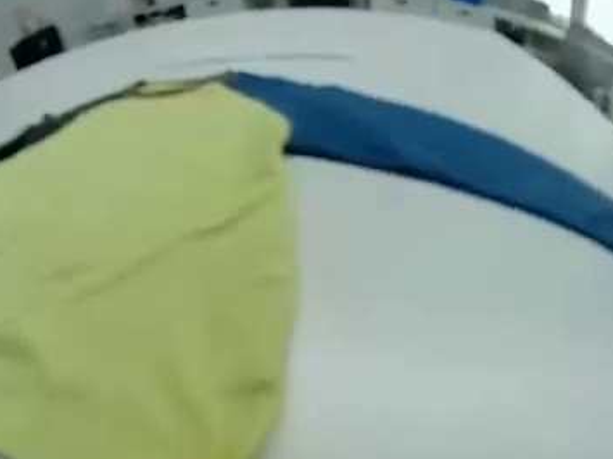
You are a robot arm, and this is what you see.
The additional distance from the camera to the spot at pixel 456,113, beyond the spot at pixel 508,447, is 8.8 in.
From where the picture was taken, the spot at pixel 299,211 is about 8.4 in away.
Comparing how far the spot at pixel 392,138 and the spot at pixel 418,318 are from the camera, the farther is the spot at pixel 392,138.
The distance between the lens and the spot at pixel 192,456 is 3.9 in.
From the look of it, the spot at pixel 178,351 is 5.5 in from the camera.
